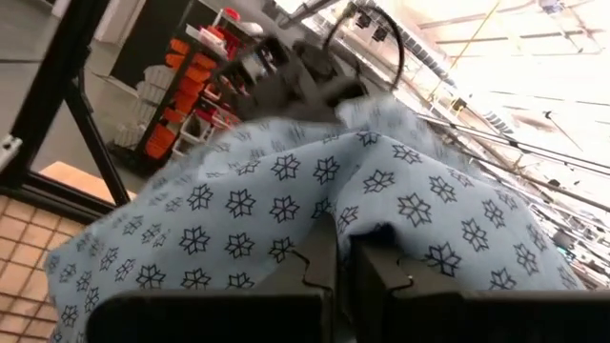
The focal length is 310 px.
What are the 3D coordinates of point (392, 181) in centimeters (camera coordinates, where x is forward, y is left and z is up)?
(9.1, -2.5, -0.3)

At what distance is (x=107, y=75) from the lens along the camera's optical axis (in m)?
3.579

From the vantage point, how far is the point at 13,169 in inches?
19.64

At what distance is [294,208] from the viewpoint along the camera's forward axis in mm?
101

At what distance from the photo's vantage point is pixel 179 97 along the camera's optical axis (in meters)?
2.323

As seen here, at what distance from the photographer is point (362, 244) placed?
7.9 centimetres

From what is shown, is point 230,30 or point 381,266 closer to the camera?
point 381,266

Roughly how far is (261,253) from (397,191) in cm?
4.7

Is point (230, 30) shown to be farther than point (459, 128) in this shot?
No

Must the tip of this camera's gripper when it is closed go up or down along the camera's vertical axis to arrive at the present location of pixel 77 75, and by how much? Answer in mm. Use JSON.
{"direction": "up", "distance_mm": 172}

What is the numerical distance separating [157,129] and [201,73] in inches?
21.35

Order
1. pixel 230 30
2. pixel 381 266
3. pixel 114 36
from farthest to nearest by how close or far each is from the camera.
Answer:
pixel 114 36, pixel 230 30, pixel 381 266

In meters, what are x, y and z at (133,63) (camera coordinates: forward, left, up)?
(3.669, 2.083, 1.302)

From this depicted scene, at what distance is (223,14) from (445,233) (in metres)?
3.936

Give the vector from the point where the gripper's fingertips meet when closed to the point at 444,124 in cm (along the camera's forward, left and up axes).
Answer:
(494.7, -225.4, 79.8)

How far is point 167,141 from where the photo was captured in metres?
2.360

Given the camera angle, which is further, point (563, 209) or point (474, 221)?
point (563, 209)

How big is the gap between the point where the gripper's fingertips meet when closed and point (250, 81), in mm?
147

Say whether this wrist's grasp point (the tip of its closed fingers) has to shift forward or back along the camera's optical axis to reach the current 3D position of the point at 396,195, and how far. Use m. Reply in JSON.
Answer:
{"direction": "back", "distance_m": 0.021}

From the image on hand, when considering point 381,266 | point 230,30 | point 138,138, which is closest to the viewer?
point 381,266

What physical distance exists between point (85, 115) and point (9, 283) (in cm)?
26.3

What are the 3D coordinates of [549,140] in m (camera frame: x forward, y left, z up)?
(4.623, -3.679, 0.472)

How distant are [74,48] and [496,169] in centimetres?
589.2

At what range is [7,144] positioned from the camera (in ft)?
1.558

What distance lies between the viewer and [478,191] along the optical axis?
9.4 centimetres

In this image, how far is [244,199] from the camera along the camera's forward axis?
102 millimetres

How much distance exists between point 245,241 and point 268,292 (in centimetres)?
6.7
